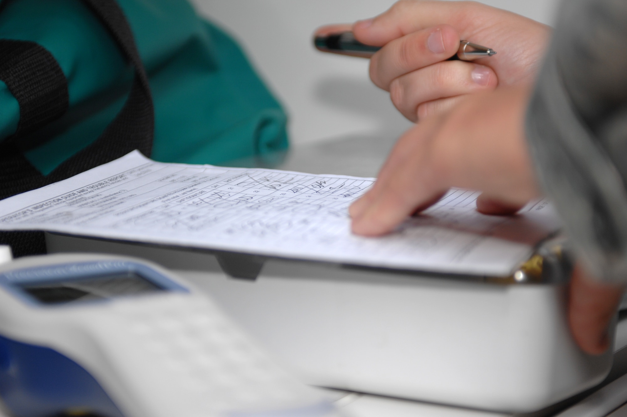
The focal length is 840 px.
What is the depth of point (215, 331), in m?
0.332
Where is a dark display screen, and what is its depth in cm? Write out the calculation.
Pixel: (89, 287)
Edges: (23, 290), (162, 289)
Size in pixels = sqrt((162 - 23)**2 + (290 - 289)**2) = 139 px
Actual size ~ 5.8 cm
Distance from the camera = focal length * actual size / size in pixels = 840 * 5.8 / 139 = 35.1 cm
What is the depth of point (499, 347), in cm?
35.2
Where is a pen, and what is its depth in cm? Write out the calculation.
Pixel: (368, 51)
Edges: (313, 43), (495, 52)
Size in pixels = sqrt((495 - 313)**2 + (52 - 43)**2) = 182 px
Actual size ~ 13.3 cm
Distance from the camera = focal length * actual size / size in pixels = 840 * 13.3 / 182 = 61.4 cm
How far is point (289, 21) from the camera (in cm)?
79.7
